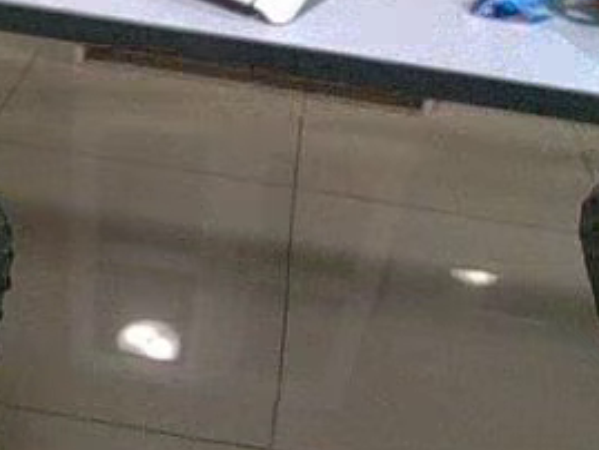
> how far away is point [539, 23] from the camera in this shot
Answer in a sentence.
The distance from the camera to point [539, 23] is 485 mm.
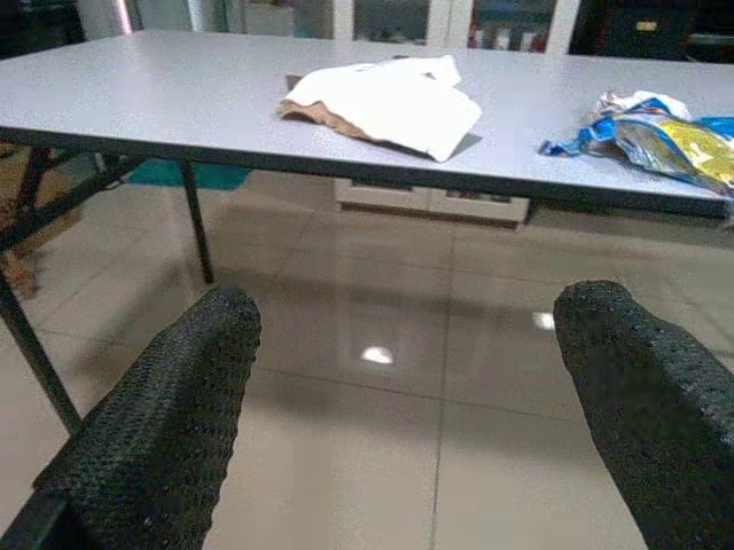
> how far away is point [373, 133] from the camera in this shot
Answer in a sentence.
The distance from the camera to point [373, 133] is 488 mm.
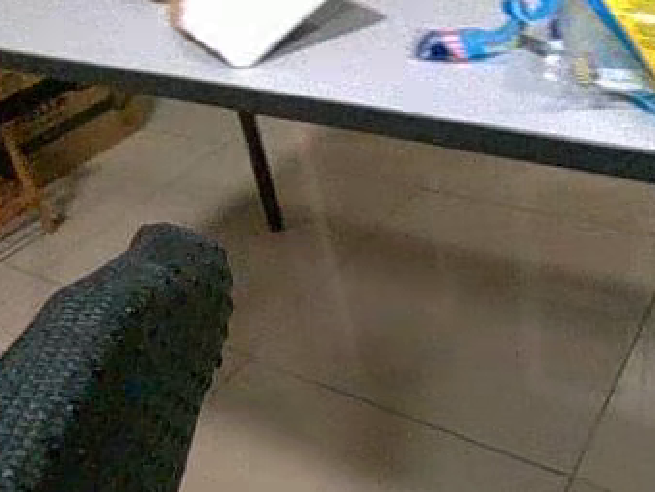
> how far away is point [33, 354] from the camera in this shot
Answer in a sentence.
The distance from the camera to point [33, 354] is 72 mm.
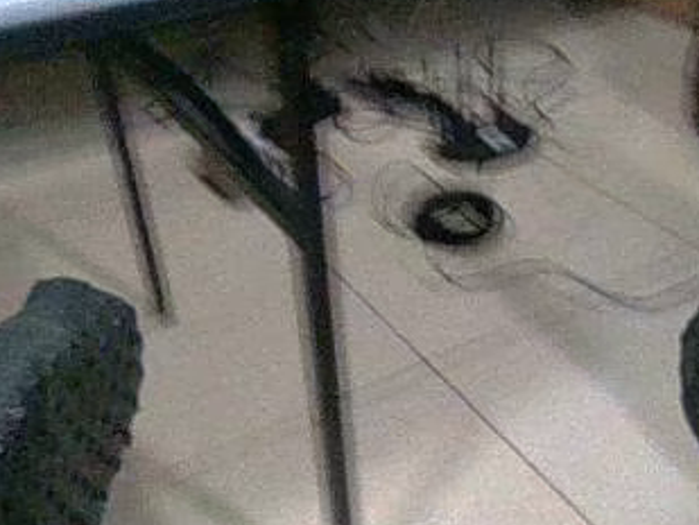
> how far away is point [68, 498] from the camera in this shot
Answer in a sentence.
The distance from the camera to point [68, 498] is 82 mm.
